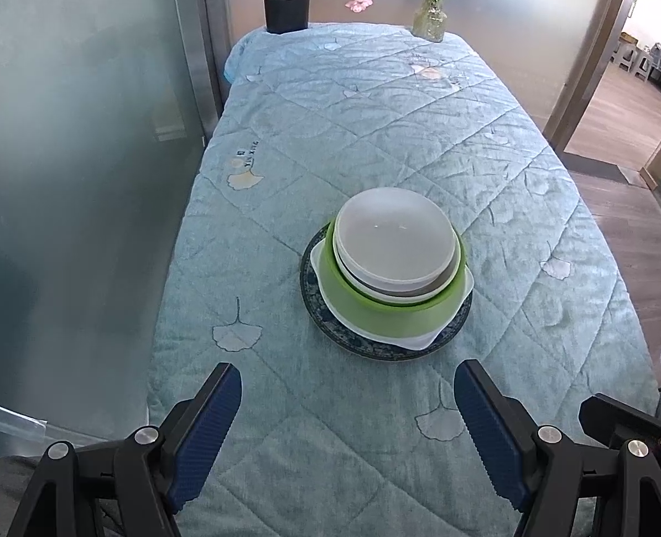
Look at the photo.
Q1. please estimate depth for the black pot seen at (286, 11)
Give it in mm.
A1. 678

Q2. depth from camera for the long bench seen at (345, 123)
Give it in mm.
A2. 490

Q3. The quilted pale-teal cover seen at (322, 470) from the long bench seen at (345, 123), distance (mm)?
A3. 461

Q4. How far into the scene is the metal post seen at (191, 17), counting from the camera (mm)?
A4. 674

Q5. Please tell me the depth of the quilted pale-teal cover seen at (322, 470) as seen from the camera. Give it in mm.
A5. 245

